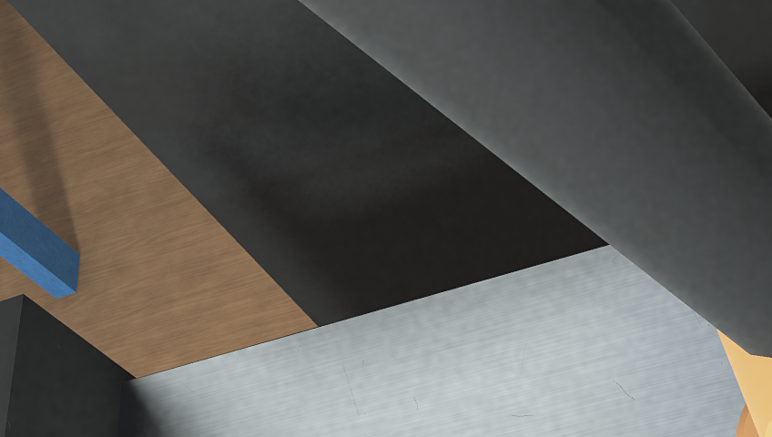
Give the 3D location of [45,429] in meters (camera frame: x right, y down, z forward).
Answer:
(-0.203, 0.126, 0.665)

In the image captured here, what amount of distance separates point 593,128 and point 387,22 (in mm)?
63

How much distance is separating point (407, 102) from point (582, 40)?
67.6cm

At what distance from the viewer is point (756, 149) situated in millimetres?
307

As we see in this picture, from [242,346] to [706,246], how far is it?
156.4cm

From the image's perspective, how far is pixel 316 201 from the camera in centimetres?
102.2

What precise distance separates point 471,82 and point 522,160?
0.130 ft

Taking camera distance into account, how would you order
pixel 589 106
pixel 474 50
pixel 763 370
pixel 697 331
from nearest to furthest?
pixel 474 50 → pixel 589 106 → pixel 763 370 → pixel 697 331

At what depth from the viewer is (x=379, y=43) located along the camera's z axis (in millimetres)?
242

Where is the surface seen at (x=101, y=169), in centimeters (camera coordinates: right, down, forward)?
(-56.3, -9.6, 220.2)

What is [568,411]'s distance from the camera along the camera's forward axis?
0.622 m

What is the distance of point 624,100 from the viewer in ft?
0.869

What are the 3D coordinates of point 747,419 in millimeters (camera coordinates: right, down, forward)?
(177, 98, 545)

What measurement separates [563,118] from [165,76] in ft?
2.153

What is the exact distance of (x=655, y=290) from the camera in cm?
64.0

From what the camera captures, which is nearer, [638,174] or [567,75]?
[567,75]

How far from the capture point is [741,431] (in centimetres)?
54.5

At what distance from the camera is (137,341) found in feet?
6.317

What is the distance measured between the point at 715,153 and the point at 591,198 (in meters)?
0.035

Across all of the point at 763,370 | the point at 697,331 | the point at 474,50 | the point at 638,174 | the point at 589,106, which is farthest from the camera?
the point at 697,331

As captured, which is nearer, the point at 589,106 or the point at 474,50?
the point at 474,50

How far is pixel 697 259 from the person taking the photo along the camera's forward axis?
321 mm

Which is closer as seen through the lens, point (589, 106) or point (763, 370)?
point (589, 106)
